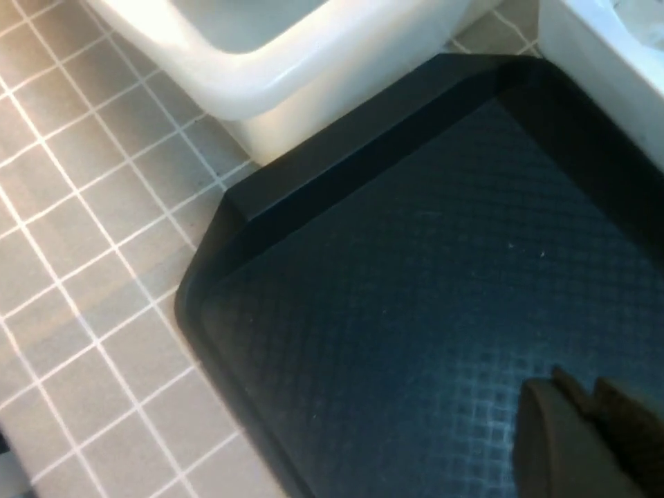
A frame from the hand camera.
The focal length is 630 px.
How far away does the point at (215,247) sit from the point where this was shot?
Around 15.0 inches.

distance from camera to the point at (308,71)?
The camera is 11.4 inches from the point at (308,71).

For the log: distance between the point at (211,382) and the point at (308,71)?
It comes to 7.6 inches.

